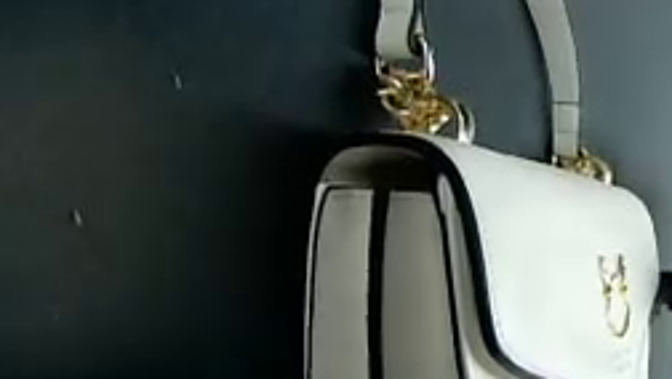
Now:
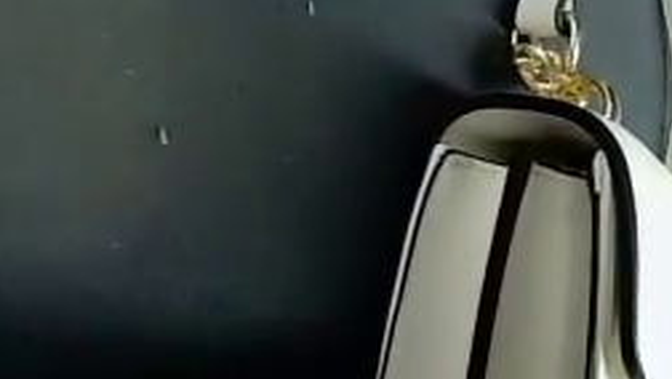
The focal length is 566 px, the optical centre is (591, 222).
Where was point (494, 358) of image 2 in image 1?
[391, 357]
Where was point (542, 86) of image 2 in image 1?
[401, 113]
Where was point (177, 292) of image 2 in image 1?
[116, 347]
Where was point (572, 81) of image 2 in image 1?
[427, 103]
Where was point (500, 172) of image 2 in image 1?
[369, 197]
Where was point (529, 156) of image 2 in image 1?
[388, 183]
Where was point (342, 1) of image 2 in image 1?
[208, 67]
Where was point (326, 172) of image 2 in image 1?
[221, 219]
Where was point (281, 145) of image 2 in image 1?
[178, 205]
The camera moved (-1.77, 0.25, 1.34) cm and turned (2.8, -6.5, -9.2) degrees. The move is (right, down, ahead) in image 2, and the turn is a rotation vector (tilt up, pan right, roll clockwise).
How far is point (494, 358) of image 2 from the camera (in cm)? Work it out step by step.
In image 1: (391, 357)
Lens distortion: too large to triangulate
Depth: about 11.7 cm
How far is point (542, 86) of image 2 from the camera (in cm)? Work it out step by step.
In image 1: (401, 113)
Lens distortion: too large to triangulate
Depth: about 14.8 cm
